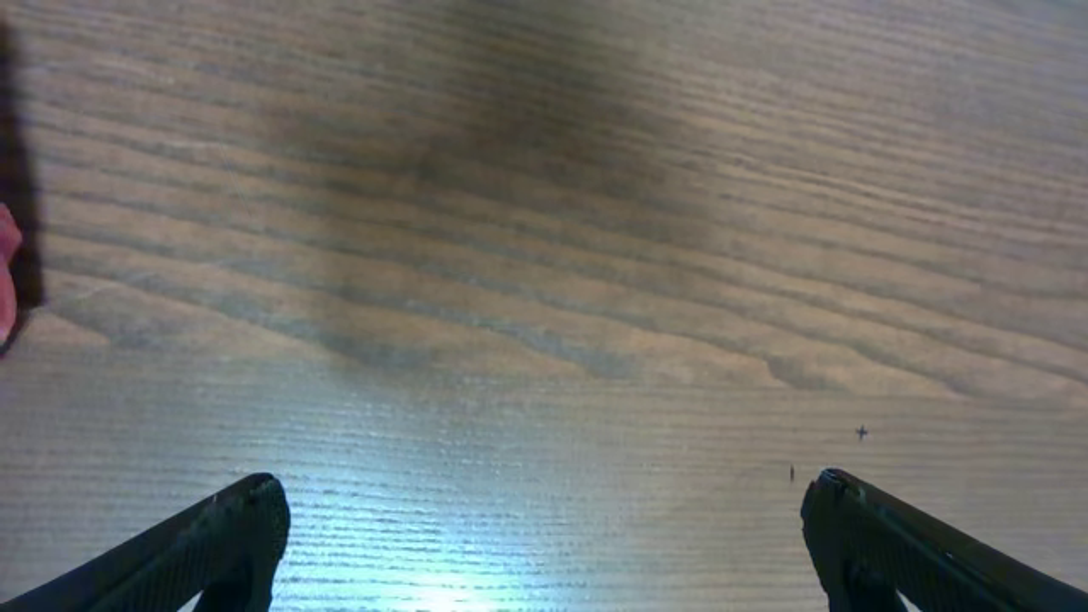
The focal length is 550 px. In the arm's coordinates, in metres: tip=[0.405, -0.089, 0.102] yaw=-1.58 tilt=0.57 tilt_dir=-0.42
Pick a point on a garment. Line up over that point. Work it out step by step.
Garment: at (9, 232)
Going straight down, the gripper lands at: (471, 415)
Offset right in the image ≈ -0.140 m
Offset up in the image ≈ 0.059 m
Image right, in the arm's axes = (cos(yaw), sin(yaw)) = (cos(-1.58), sin(-1.58)) = (-0.009, -1.000)
Image up, in the arm's axes = (-sin(yaw), cos(yaw)) = (1.000, -0.009)
Move = offset right · image right + offset up · image up = -0.140 · (-0.009, -1.000) + 0.059 · (1.000, -0.009) = (0.060, 0.139) m
New position = tip + move = (0.405, -0.089) + (0.060, 0.139) = (0.465, 0.050) m
Length of the move = √(0.060² + 0.139²) = 0.151 m
Lined up before moving (within 0.02 m)? 0.151 ≥ 0.02, so no
